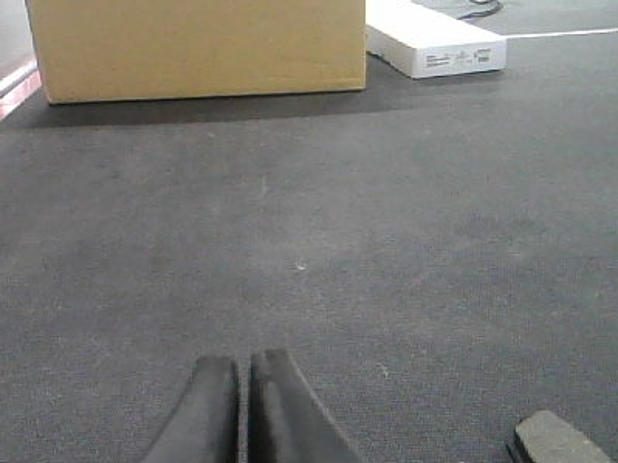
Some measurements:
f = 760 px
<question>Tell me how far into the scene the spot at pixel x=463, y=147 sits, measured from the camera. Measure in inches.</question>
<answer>32.2 inches</answer>
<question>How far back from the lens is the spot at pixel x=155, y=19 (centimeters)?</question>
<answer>103.3 centimeters</answer>
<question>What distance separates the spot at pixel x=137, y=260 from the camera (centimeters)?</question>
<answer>58.8 centimeters</answer>
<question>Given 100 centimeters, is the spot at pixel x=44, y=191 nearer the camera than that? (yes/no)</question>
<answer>Yes</answer>
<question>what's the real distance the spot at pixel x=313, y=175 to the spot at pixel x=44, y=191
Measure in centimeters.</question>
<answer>27.2 centimeters</answer>
